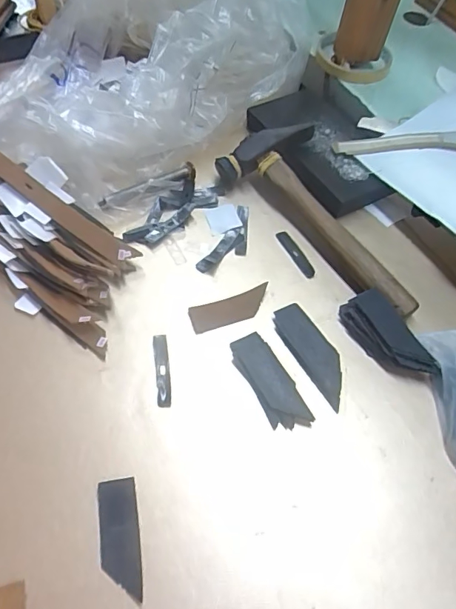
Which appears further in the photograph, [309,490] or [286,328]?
[286,328]

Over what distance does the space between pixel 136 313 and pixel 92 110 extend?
0.19 metres

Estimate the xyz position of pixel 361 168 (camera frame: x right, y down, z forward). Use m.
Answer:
(0.122, -0.125, 0.422)

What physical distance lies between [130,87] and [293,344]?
0.26m

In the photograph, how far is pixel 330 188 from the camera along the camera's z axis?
1.354 feet

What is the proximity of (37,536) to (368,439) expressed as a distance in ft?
0.71

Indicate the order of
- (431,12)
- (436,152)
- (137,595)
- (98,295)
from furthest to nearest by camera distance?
(431,12) → (436,152) → (98,295) → (137,595)

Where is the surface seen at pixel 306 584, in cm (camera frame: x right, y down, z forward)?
(4.5, 16.1, 26.5)

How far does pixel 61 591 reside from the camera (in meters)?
0.26

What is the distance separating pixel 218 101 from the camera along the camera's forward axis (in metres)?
0.43

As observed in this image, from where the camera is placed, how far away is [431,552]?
27.9cm

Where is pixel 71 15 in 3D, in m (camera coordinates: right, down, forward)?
(-0.158, -0.292, 0.465)

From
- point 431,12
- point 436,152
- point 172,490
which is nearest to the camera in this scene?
point 172,490

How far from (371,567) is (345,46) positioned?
466mm

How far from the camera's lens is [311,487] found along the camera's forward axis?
29.5 cm

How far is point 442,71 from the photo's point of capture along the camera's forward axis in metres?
0.50

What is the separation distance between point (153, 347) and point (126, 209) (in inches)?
5.40

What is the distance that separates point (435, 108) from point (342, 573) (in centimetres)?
40.4

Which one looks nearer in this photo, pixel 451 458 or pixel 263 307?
pixel 451 458

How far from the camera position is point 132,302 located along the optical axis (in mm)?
361

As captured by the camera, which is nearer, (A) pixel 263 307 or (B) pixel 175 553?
(B) pixel 175 553

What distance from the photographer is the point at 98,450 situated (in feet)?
0.97

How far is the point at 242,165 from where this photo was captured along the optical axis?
42.1 centimetres
